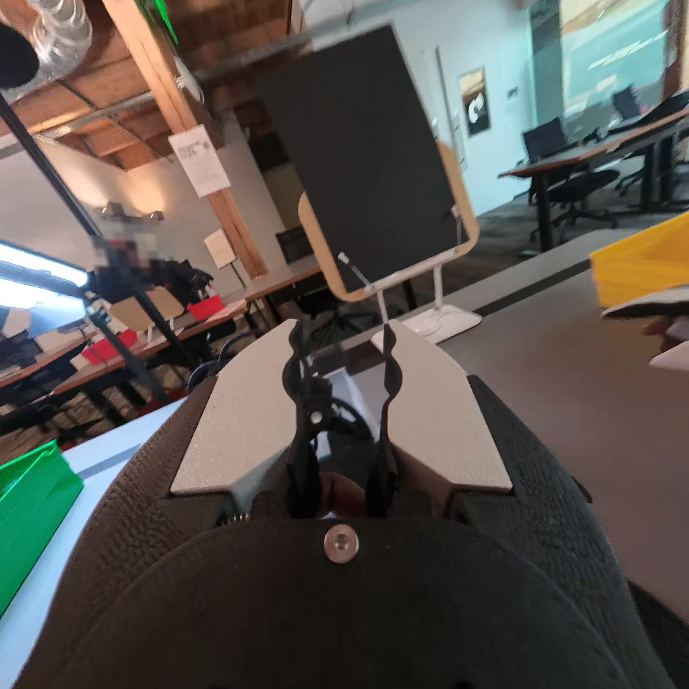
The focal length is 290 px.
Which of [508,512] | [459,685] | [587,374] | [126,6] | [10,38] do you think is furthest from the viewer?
[126,6]

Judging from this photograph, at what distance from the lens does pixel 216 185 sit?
7.802ft

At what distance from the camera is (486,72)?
4257 mm

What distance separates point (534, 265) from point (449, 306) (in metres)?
0.282

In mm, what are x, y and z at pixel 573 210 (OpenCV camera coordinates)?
(2110, -1234, 2662)

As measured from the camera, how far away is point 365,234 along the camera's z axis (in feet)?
1.884

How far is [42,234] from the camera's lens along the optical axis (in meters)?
3.747

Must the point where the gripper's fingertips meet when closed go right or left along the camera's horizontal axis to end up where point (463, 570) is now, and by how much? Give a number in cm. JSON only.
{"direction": "right", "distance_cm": 2.0}

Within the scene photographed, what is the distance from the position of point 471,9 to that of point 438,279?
5704 millimetres

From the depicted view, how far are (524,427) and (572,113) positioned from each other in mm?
6294

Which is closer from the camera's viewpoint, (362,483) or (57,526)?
(362,483)

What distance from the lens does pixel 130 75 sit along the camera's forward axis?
132.63 inches

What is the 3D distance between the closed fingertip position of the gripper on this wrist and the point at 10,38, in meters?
1.746

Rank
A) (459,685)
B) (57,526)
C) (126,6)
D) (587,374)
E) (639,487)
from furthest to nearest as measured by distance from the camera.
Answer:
1. (126,6)
2. (57,526)
3. (587,374)
4. (639,487)
5. (459,685)

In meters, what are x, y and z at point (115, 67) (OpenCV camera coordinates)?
(-2.562, -3.099, 3.232)

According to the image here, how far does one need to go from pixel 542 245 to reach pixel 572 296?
7.752ft

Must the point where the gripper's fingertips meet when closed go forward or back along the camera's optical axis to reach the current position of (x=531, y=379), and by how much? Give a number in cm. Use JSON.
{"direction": "forward", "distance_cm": 29.2}

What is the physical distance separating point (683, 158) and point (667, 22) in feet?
4.272

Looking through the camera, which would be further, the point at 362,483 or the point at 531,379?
the point at 531,379

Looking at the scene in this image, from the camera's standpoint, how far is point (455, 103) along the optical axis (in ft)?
14.120

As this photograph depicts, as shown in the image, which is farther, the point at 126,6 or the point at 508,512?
the point at 126,6

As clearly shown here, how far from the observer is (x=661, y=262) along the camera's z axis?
0.408 metres

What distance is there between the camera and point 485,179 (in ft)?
15.696

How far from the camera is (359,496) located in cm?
10.7

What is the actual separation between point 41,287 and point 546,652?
0.770 meters

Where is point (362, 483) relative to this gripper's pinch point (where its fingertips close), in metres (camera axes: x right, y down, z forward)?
(0.022, 0.172, 0.196)

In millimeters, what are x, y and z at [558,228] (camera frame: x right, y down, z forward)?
(2191, -1192, 2959)
